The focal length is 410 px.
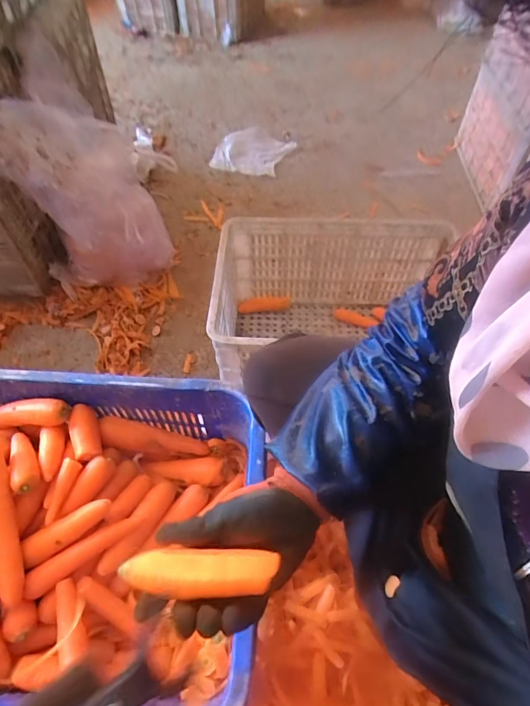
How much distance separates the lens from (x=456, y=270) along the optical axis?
12.26 inches

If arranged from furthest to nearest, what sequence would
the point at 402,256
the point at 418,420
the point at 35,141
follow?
the point at 402,256
the point at 35,141
the point at 418,420

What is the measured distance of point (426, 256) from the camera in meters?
0.982

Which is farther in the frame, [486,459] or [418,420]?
[418,420]

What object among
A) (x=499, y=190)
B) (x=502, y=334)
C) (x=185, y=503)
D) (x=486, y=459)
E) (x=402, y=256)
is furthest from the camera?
(x=499, y=190)

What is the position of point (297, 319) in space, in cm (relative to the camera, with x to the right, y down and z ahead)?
(9.1, -9.2, 112.6)

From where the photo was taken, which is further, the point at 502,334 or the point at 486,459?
the point at 486,459

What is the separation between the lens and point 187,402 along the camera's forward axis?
0.670 meters

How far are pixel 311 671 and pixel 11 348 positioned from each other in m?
1.032

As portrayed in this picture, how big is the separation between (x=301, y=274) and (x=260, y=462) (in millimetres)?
609

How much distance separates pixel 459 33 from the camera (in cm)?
203.5

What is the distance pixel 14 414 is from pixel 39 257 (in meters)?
0.602

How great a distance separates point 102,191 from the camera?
3.021ft

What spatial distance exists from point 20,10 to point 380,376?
1197mm

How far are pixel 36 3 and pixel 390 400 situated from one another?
4.182 ft

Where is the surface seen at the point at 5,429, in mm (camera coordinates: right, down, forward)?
(-442, 131, 693)

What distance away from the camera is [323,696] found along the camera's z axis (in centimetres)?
50.3

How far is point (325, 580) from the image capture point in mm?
580

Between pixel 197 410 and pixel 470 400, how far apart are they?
533 mm

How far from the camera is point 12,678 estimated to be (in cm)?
52.2

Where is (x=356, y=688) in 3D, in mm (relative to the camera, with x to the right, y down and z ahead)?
(116, 428, 517)

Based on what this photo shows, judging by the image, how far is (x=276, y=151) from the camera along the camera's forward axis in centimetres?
164.0

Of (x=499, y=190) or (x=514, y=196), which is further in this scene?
(x=499, y=190)
